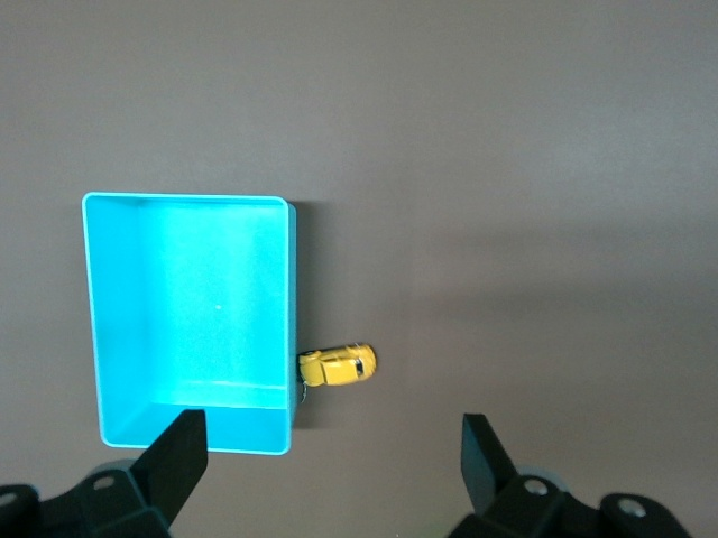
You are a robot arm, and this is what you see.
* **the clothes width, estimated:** no clothes in this image
